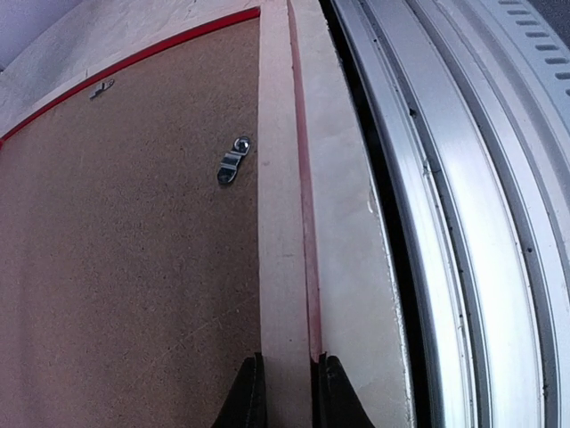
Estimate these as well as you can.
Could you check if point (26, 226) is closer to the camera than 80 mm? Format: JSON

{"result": false}

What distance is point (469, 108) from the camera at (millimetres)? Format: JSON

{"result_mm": 119}

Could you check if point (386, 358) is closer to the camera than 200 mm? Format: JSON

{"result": true}

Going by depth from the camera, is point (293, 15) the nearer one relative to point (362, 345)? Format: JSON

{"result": false}

